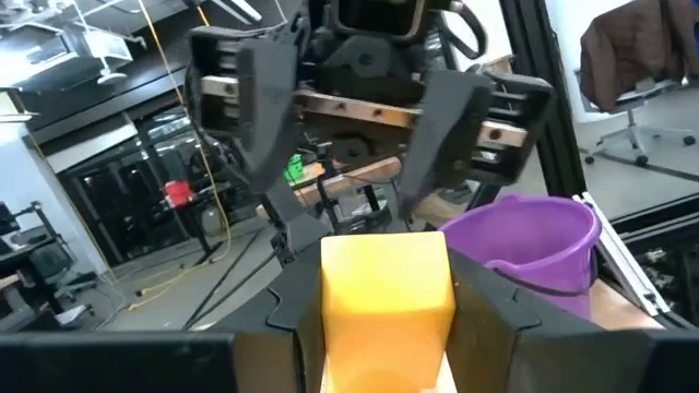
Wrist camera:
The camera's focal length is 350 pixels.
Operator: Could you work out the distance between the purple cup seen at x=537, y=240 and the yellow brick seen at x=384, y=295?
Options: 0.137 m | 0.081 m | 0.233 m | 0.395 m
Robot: 0.395 m
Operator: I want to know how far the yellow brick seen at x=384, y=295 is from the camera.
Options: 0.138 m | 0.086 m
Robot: 0.086 m
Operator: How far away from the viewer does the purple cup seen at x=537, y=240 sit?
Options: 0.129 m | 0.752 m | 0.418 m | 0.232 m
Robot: 0.418 m
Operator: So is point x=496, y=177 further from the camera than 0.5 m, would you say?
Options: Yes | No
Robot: No
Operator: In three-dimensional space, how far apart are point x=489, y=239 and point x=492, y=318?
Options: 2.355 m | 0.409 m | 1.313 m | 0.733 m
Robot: 0.409 m
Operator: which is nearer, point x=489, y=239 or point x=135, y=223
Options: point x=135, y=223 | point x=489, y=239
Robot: point x=489, y=239
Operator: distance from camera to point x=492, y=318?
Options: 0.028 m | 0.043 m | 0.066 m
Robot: 0.066 m
